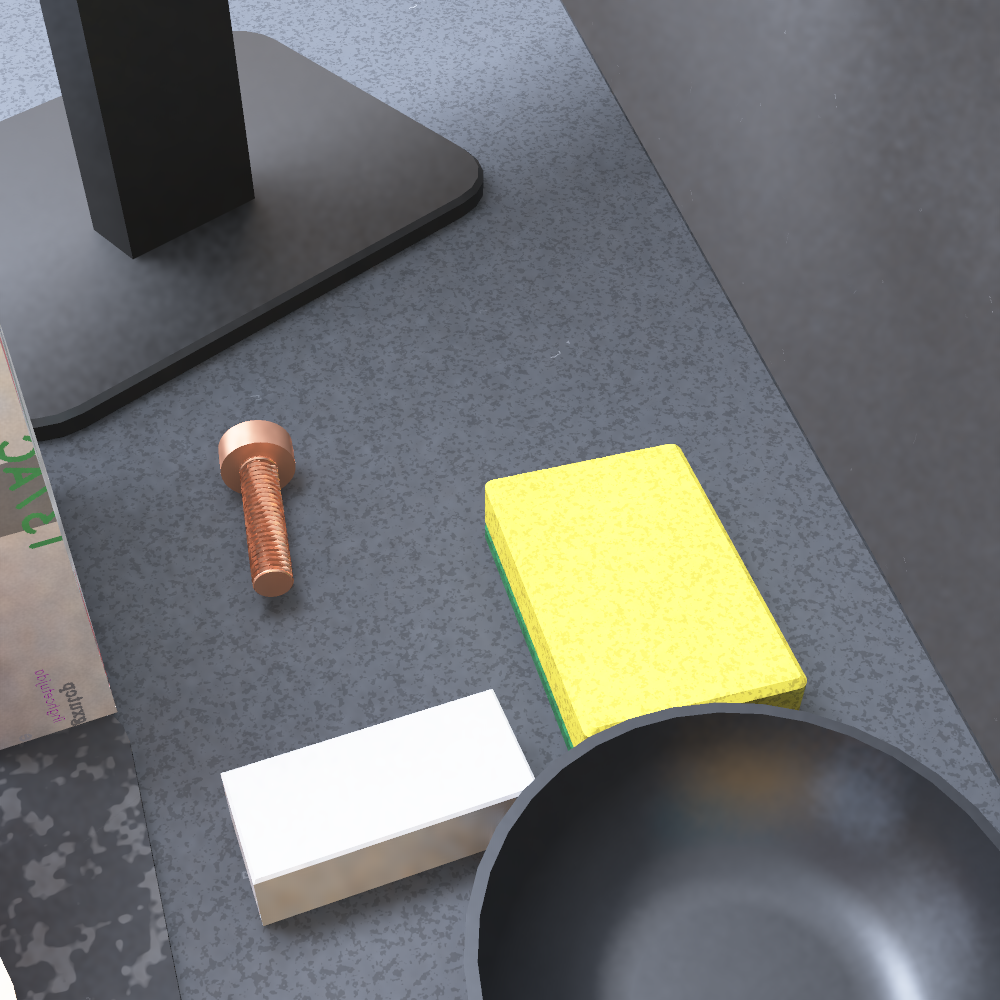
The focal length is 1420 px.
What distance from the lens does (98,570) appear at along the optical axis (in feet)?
1.378

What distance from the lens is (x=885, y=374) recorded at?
2.387 ft

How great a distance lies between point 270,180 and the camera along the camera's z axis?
544 mm

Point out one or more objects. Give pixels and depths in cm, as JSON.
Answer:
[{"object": "bolt", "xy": [260, 484], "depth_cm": 42.2}, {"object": "box", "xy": [374, 804], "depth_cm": 34.1}]

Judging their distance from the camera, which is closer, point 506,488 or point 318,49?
point 506,488

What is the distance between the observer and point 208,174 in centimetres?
51.3

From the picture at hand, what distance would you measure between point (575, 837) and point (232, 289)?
0.248 meters

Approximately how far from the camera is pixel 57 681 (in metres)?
0.363

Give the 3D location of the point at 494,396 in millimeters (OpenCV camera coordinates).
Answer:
(-2, -35, 475)

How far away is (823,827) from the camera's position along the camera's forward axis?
34.7 centimetres

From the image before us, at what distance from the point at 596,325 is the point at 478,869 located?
238 millimetres

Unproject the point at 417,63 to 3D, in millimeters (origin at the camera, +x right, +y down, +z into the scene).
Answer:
(-36, -193, 625)

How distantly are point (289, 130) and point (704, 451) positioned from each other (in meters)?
0.229

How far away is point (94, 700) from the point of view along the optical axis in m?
0.374

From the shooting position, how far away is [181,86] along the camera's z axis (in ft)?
1.585

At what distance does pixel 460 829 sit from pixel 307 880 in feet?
0.126

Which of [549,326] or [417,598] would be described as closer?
[417,598]

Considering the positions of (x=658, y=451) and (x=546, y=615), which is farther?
(x=658, y=451)
